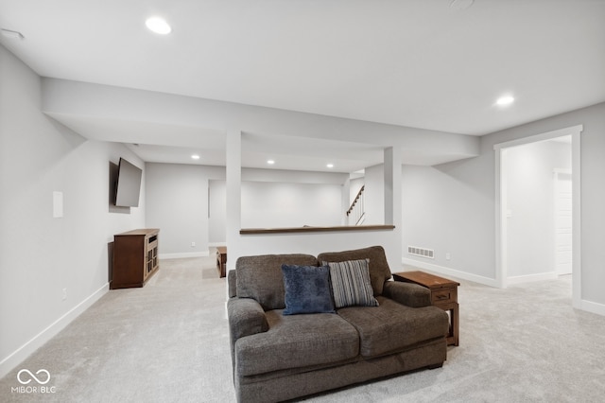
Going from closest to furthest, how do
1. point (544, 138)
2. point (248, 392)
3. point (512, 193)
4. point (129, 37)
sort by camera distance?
1. point (248, 392)
2. point (129, 37)
3. point (544, 138)
4. point (512, 193)

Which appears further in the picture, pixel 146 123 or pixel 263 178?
pixel 263 178

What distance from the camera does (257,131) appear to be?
11.6 ft

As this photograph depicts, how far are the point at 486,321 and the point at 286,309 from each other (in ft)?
8.00

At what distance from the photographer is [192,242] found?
7.43 m

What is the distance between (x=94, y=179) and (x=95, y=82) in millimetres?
1584

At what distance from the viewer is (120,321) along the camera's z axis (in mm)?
3225

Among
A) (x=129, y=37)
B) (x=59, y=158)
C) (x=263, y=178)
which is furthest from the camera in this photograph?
(x=263, y=178)

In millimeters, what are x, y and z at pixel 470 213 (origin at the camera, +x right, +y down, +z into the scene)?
(3005, 212, 5090)

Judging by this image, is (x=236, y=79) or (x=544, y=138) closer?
(x=236, y=79)

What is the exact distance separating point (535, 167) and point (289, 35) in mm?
5150

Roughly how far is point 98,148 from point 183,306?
256 centimetres

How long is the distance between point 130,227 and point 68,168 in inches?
112

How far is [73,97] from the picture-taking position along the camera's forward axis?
9.21 ft

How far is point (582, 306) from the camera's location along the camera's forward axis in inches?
141

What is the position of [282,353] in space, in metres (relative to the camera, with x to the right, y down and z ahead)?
(-0.13, 0.95, 1.77)

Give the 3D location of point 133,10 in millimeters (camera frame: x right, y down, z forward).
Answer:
(-1093, -1234, 1841)

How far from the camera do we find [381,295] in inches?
108

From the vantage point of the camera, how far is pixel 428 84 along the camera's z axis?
294 cm

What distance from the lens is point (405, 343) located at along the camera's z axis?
2.07m

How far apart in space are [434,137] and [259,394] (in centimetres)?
432

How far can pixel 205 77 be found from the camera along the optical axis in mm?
2779

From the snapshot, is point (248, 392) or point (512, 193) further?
point (512, 193)
